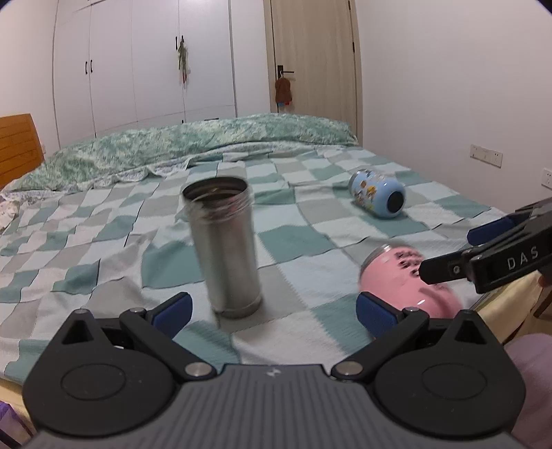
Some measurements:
Query: What's the depth of pixel 266,53 in this frame? No need to be exact. Use a full sentence.
Result: In this image, the depth of pixel 266,53 is roughly 6 feet.
Query: Work out how far pixel 384,74 is from the camera's viewpoint. No need to be exact. Use a full sentence.
Result: The camera sees pixel 384,74 at a depth of 6 feet.
Query: depth of pixel 132,59
No need to be exact. Use a full sentence.
Result: From where the picture was taken, pixel 132,59 is about 5 feet away.
